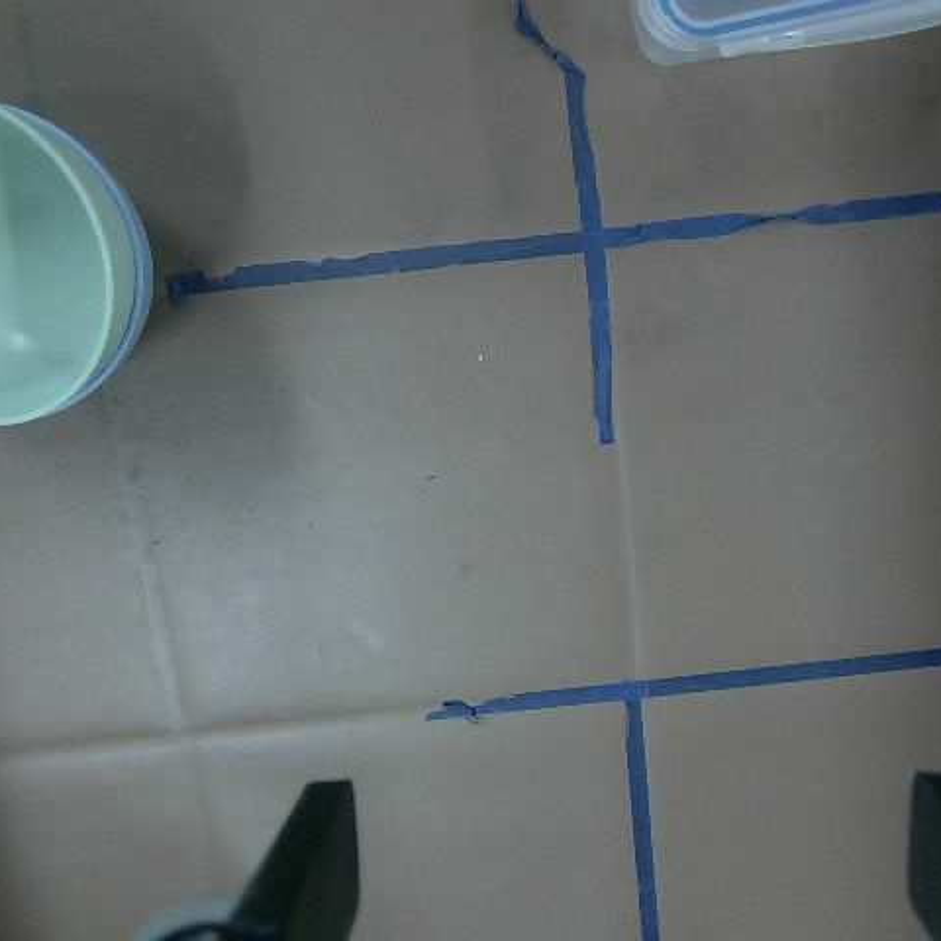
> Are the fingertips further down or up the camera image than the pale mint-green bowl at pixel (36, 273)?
down
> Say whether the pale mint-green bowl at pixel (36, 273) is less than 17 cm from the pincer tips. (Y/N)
N
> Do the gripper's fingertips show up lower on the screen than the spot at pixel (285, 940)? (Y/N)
N
